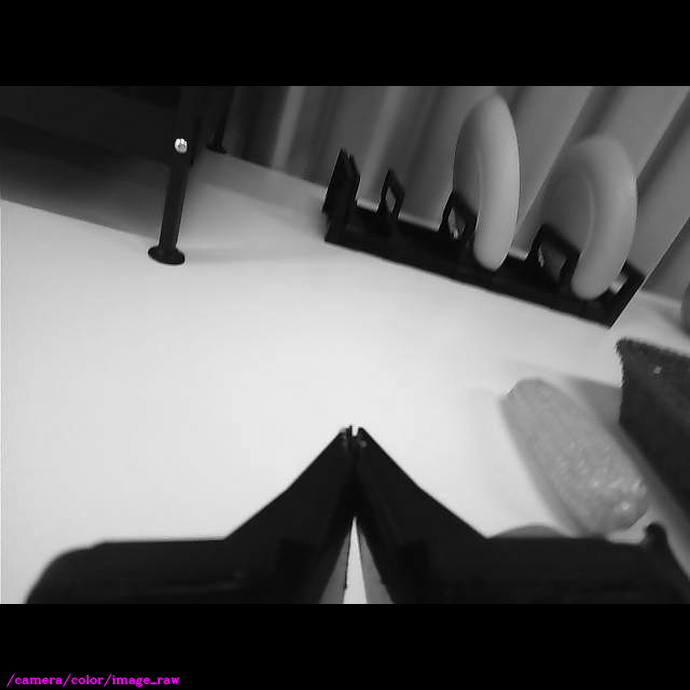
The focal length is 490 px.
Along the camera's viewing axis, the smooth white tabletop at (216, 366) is 31.9 centimetres out.
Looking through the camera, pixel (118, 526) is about 21.2 centimetres away.
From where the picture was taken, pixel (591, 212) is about 57.5 centimetres away.
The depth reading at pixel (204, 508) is 23.3 centimetres.
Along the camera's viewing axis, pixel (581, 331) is 61.1 centimetres out.
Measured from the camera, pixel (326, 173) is 76.8 centimetres away.
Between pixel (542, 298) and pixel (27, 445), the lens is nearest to pixel (27, 445).
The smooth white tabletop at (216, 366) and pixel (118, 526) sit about 12.5 centimetres from each other.
